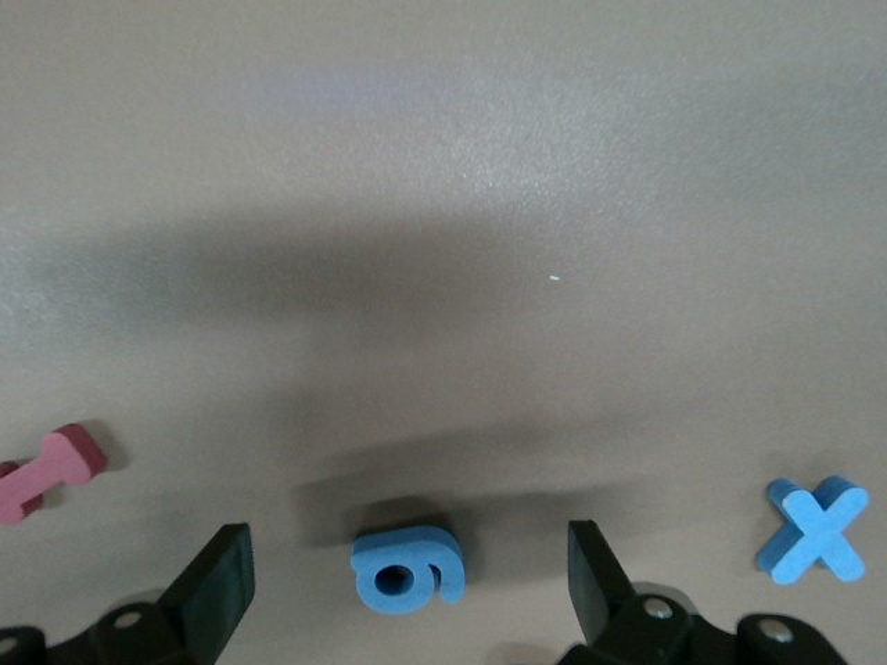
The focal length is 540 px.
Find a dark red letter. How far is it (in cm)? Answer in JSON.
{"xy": [43, 471], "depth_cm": 14.9}
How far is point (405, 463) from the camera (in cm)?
15.9
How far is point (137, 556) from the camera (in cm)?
16.1
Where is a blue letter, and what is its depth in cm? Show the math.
Position in the image: (408, 568)
Edge pixels: (355, 580), (464, 557)
Size in pixels = √((464 − 355)² + (580 − 557)²) = 111 px
True size ≈ 3.3 cm
Depth = focal length × true size ÷ size in pixels = 540 × 3.3 ÷ 111 = 16.1 cm
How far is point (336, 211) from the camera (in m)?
0.14
